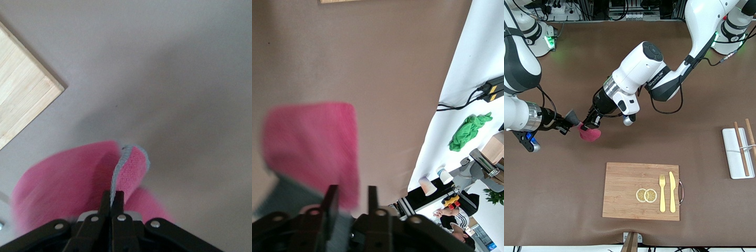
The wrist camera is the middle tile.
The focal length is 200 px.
> Sighting down the gripper, is the cloth at (309, 141) within 1 inch of that line?
No
> Distance the end effector must still advance to come level with the cloth at (309, 141)?
2.3 inches from the fingertips.
